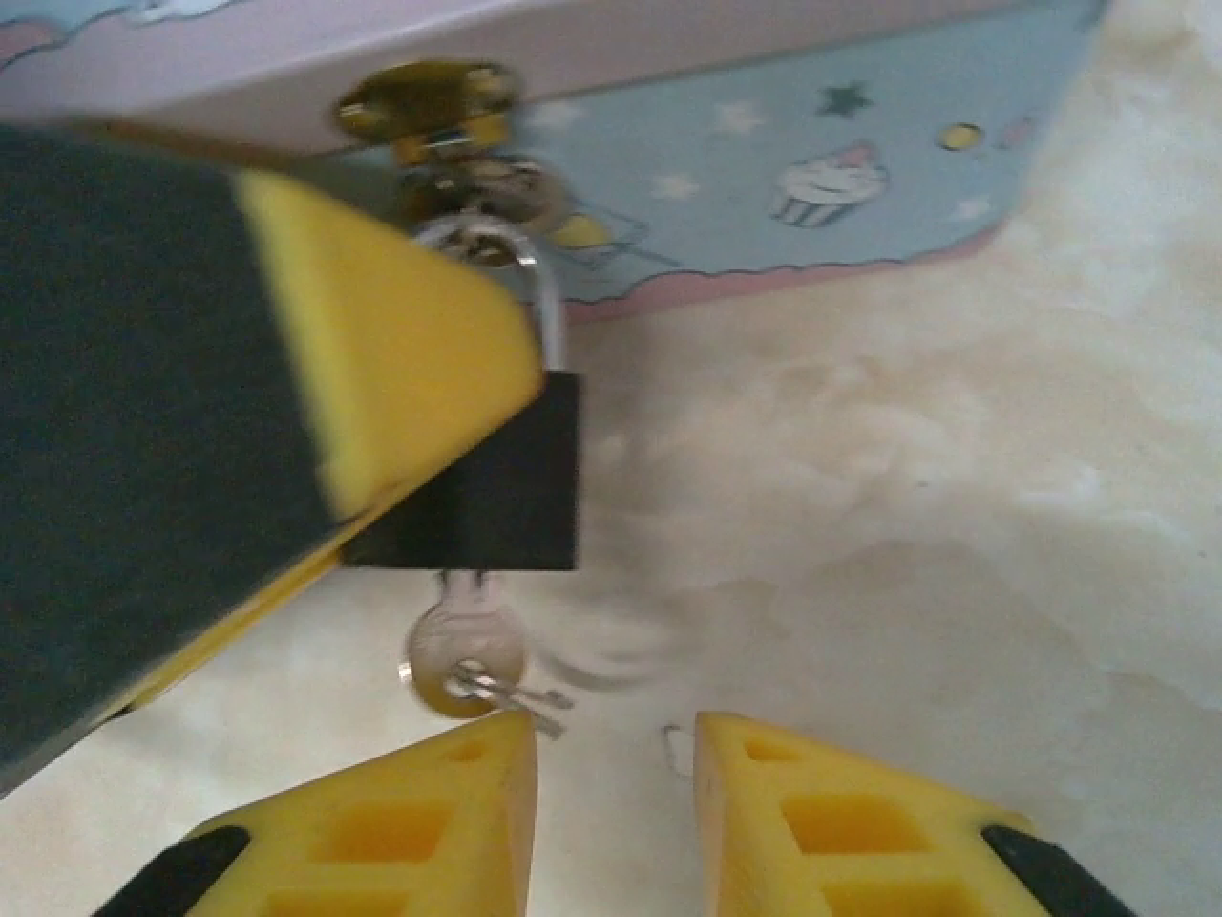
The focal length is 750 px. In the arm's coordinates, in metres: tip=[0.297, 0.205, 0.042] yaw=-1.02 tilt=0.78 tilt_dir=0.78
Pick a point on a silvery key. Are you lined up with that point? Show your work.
Silvery key: pixel (455, 640)
Where the gripper would land if it went straight down: (658, 738)
Error right in the picture ≈ -0.022 m
Error up in the picture ≈ 0.014 m
Picture right, in the arm's axes = (cos(yaw), sin(yaw)) = (cos(-1.02), sin(-1.02)) = (0.523, -0.852)
Picture up, in the arm's axes = (-sin(yaw), cos(yaw)) = (0.852, 0.523)
Move = error right × picture right + error up × picture up = -0.022 × (0.523, -0.852) + 0.014 × (0.852, 0.523) = (0.000, 0.026) m
Goal = tip + move = (0.297, 0.205) + (0.000, 0.026) = (0.297, 0.231) m
Distance to move = √(0.000² + 0.026²) = 0.026 m
Lined up (within 0.02 m)? 0.026 ≥ 0.02, so no
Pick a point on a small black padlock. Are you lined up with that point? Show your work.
Small black padlock: pixel (506, 488)
Where the gripper would land if it went straight down: (658, 738)
Error right in the picture ≈ -0.014 m
Error up in the picture ≈ 0.033 m
Picture right, in the arm's axes = (cos(yaw), sin(yaw)) = (cos(-1.02), sin(-1.02)) = (0.523, -0.852)
Picture up, in the arm's axes = (-sin(yaw), cos(yaw)) = (0.852, 0.523)
Move = error right × picture right + error up × picture up = -0.014 × (0.523, -0.852) + 0.033 × (0.852, 0.523) = (0.021, 0.029) m
Goal = tip + move = (0.297, 0.205) + (0.021, 0.029) = (0.318, 0.234) m
Distance to move = √(0.021² + 0.029²) = 0.036 m
Lined up (within 0.02 m)? 0.036 ≥ 0.02, so no
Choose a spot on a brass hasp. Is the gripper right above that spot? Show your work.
Brass hasp: pixel (430, 106)
Where the gripper would land if it went straight down: (658, 738)
Error right in the picture ≈ -0.014 m
Error up in the picture ≈ 0.072 m
Picture right, in the arm's axes = (cos(yaw), sin(yaw)) = (cos(-1.02), sin(-1.02)) = (0.523, -0.852)
Picture up, in the arm's axes = (-sin(yaw), cos(yaw)) = (0.852, 0.523)
Move = error right × picture right + error up × picture up = -0.014 × (0.523, -0.852) + 0.072 × (0.852, 0.523) = (0.054, 0.050) m
Goal = tip + move = (0.297, 0.205) + (0.054, 0.050) = (0.351, 0.255) m
Distance to move = √(0.054² + 0.050²) = 0.074 m
Lined up (within 0.02 m)? 0.074 ≥ 0.02, so no
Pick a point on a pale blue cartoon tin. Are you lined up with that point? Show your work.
Pale blue cartoon tin: pixel (821, 134)
Where the gripper would land if it went straight down: (658, 738)
Error right in the picture ≈ 0.031 m
Error up in the picture ≈ 0.079 m
Picture right, in the arm's axes = (cos(yaw), sin(yaw)) = (cos(-1.02), sin(-1.02)) = (0.523, -0.852)
Picture up, in the arm's axes = (-sin(yaw), cos(yaw)) = (0.852, 0.523)
Move = error right × picture right + error up × picture up = 0.031 × (0.523, -0.852) + 0.079 × (0.852, 0.523) = (0.084, 0.015) m
Goal = tip + move = (0.297, 0.205) + (0.084, 0.015) = (0.381, 0.220) m
Distance to move = √(0.084² + 0.015²) = 0.085 m
Lined up (within 0.02 m)? 0.085 ≥ 0.02, so no
